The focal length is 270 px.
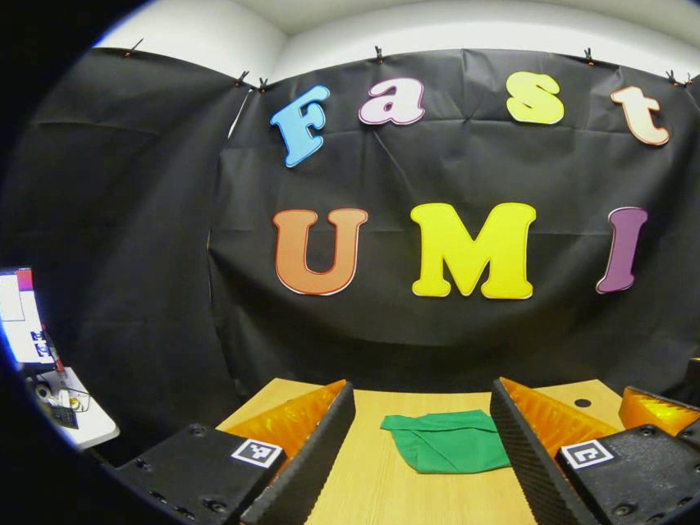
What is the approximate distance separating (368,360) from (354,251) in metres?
0.368

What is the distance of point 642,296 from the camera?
38.9 centimetres

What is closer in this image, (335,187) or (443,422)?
(443,422)

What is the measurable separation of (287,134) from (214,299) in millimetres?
692

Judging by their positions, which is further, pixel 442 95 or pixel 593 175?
pixel 442 95

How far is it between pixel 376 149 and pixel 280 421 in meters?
0.772

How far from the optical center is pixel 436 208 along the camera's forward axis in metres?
0.646

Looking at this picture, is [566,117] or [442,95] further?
[442,95]

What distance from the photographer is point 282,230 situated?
2.647 feet

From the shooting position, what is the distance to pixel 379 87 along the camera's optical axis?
68.3cm

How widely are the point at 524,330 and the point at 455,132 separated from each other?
25.84 inches

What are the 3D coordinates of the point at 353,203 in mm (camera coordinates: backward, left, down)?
(-746, -4, -195)

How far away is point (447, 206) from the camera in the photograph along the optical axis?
2.080 ft

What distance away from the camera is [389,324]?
699mm

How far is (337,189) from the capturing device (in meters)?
0.764

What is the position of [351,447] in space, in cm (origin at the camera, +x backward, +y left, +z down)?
(-43.5, 2.9, 44.4)

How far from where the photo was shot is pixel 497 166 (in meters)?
0.562
